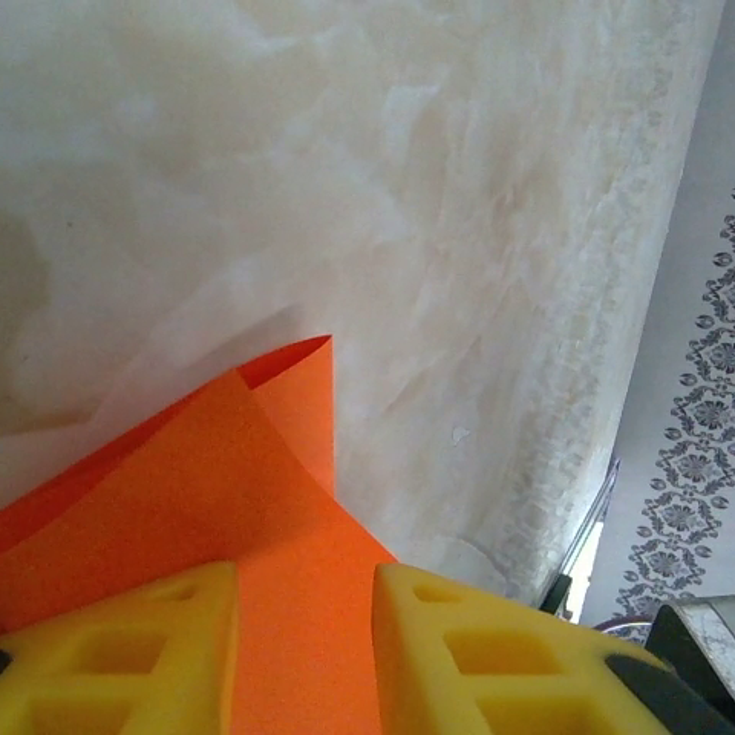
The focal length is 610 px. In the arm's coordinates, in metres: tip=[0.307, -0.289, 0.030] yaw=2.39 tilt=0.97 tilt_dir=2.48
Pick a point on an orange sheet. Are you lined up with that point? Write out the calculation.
Orange sheet: pixel (225, 475)
Where the gripper would land if lowered straight down: (267, 574)
Gap right in the image ≈ -0.006 m
Gap up in the image ≈ 0.021 m
Image right, in the arm's axes = (cos(yaw), sin(yaw)) = (cos(2.39), sin(2.39)) = (-0.731, 0.683)
Image up, in the arm's axes = (-sin(yaw), cos(yaw)) = (-0.683, -0.731)
Move = gap right * image right + gap up * image up = -0.006 * (-0.731, 0.683) + 0.021 * (-0.683, -0.731) = (-0.010, -0.019) m
New position = tip + move = (0.307, -0.289) + (-0.010, -0.019) = (0.297, -0.308) m
Distance to move = sqrt((-0.010)^2 + (-0.019)^2) = 0.021 m
Lined up (within 0.02 m)? 0.021 >= 0.02, so no
